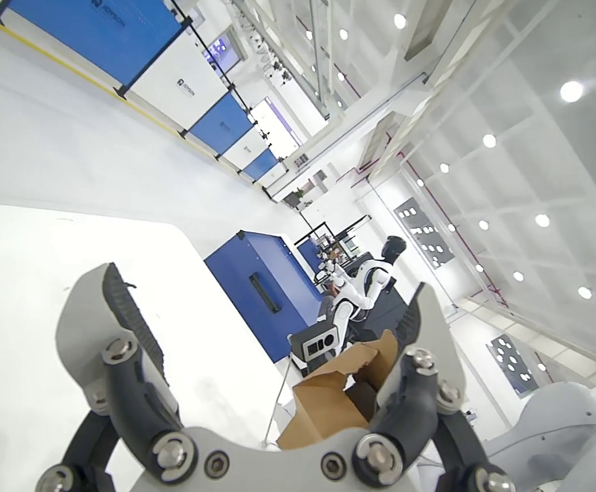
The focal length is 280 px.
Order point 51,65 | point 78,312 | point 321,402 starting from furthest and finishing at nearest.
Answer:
point 51,65, point 321,402, point 78,312

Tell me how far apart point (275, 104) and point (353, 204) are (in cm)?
307.3

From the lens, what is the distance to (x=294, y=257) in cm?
143.6

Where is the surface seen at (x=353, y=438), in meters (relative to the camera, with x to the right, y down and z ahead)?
(0.014, 0.046, 0.061)

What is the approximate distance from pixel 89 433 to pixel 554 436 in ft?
1.83

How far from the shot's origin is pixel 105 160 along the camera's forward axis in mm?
1964

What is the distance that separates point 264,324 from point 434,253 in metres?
7.42

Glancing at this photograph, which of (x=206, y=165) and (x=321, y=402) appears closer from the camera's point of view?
(x=321, y=402)

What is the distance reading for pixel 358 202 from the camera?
24.324 feet

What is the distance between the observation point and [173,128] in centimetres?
410.0

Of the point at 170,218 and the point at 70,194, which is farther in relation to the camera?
the point at 170,218

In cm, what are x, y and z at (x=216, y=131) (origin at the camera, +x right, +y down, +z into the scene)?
(-134.3, -187.0, 457.2)

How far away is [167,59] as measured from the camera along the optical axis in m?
3.09

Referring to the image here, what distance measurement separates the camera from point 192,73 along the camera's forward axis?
11.435 ft

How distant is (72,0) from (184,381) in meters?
3.21

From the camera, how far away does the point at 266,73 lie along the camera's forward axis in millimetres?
6371

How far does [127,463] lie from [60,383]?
0.402ft

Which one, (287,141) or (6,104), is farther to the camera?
(287,141)

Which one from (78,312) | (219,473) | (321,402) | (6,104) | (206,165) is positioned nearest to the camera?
(219,473)

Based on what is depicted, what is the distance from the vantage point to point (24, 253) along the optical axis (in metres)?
0.33

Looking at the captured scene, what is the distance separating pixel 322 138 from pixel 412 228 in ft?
10.81

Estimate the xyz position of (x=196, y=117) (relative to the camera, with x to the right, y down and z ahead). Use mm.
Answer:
(-1509, -1905, 4106)

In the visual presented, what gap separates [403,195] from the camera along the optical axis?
7.49 m
